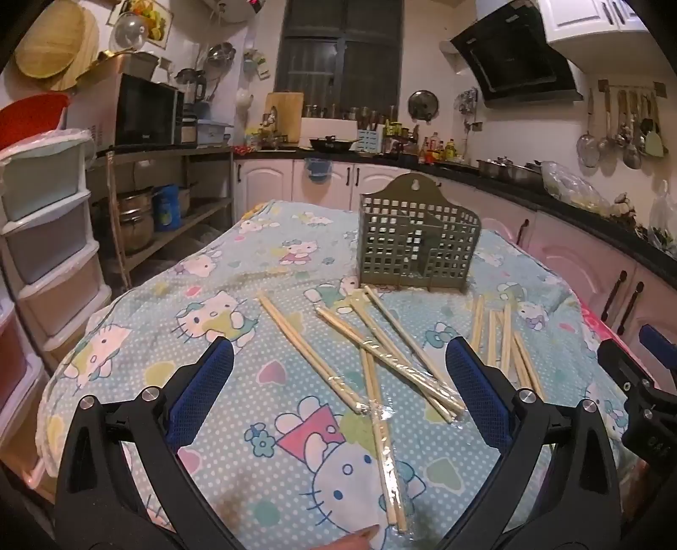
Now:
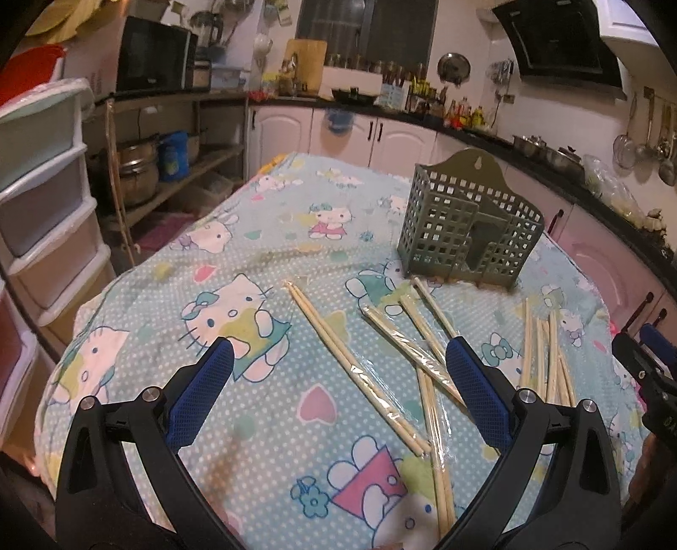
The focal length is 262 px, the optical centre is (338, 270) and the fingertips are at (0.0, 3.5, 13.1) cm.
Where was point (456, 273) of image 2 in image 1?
[405, 280]
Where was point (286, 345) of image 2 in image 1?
[253, 333]
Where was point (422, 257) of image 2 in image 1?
[371, 270]
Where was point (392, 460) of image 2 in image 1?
[332, 415]
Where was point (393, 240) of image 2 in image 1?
[352, 262]
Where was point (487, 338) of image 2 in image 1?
[432, 326]
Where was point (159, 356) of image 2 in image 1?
[155, 341]
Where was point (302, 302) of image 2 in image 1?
[268, 306]
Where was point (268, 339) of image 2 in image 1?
[239, 330]
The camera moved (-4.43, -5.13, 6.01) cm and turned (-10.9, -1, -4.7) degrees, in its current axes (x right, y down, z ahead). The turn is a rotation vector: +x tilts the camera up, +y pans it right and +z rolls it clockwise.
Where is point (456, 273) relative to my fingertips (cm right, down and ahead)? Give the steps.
In image 1: (405, 280)
Lens distortion: too large to triangulate
Estimated depth ≈ 31.0 cm
Right of the camera ≈ 15.2 cm
Down from the camera ≈ 0.5 cm
Offset = (right, down, depth) − fingertips = (15.2, 0.5, 31.0) − (0.0, 3.5, 13.1) = (15.2, -3.0, 17.9) cm
Between the fingers? no
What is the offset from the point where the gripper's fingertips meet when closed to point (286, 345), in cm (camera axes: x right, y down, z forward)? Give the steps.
In image 1: (253, 333)
Lens distortion: small
With the camera's turn undone = (253, 333) rotated by (10.9, 1, 4.7) degrees = (257, 275)
Parallax in y = 275 − 345 = -70 px
Pixels from centre = 275 − 270 = 5 px
Depth = (focal length × move down − pixels from centre × move ahead) / parallax = (262 × (-5.13) − 5 × 6.01) / (-70) = (-1344.06 − 30.05) / (-70) = -1374.11 / (-70) = 19.6 cm
Right of the camera ≈ -4.1 cm
Down from the camera ≈ 5.9 cm
Offset = (right, down, depth) − fingertips = (-4.1, 5.9, 19.6) − (0.0, 3.5, 13.1) = (-4.1, 2.4, 6.5) cm
Between the fingers? no
